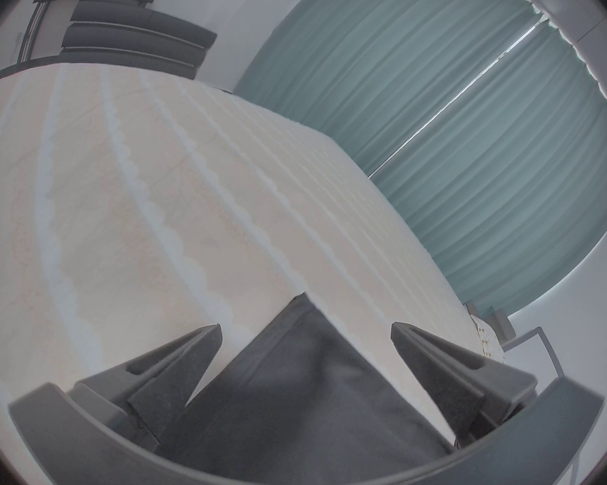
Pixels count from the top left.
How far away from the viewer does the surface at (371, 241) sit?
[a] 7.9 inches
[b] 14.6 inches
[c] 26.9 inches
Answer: [b] 14.6 inches
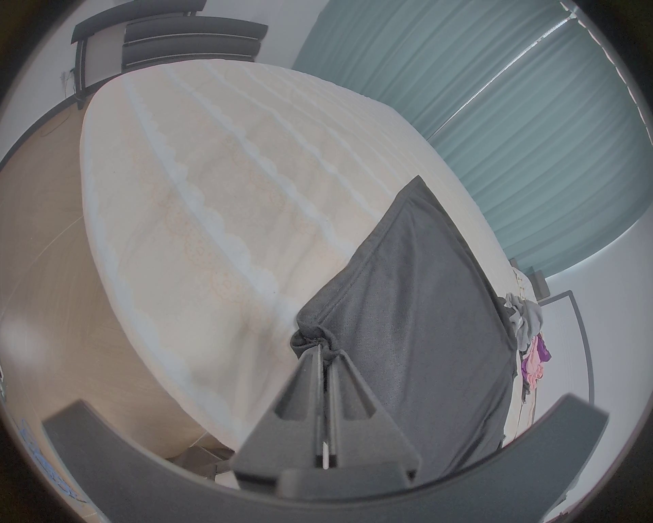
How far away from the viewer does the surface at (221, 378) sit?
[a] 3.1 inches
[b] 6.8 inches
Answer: [a] 3.1 inches
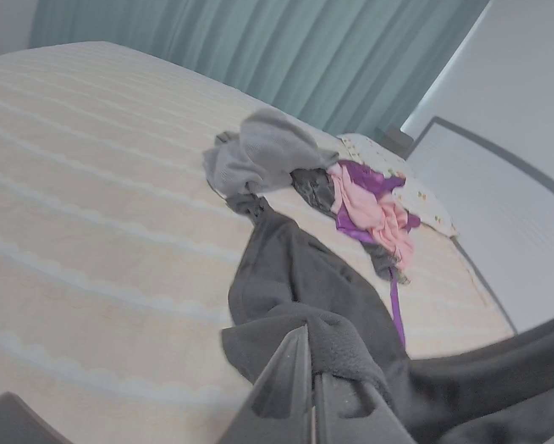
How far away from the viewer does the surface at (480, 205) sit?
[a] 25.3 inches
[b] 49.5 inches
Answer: [a] 25.3 inches
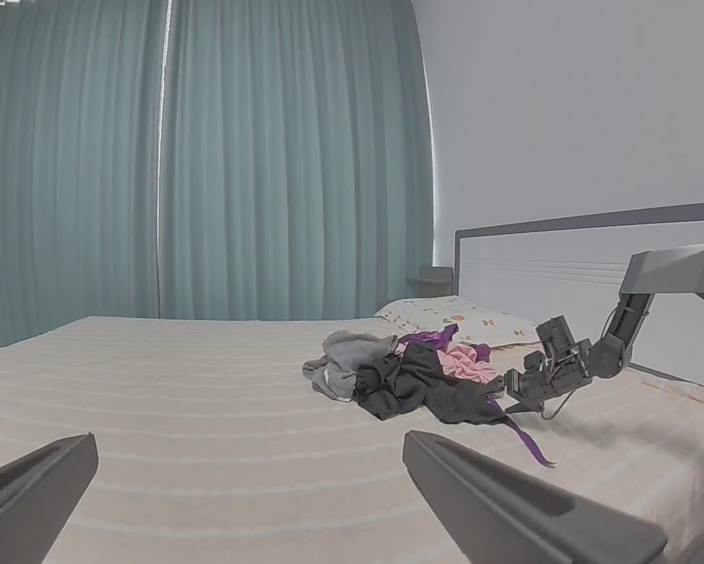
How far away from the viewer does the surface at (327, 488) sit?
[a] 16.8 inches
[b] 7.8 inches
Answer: [a] 16.8 inches
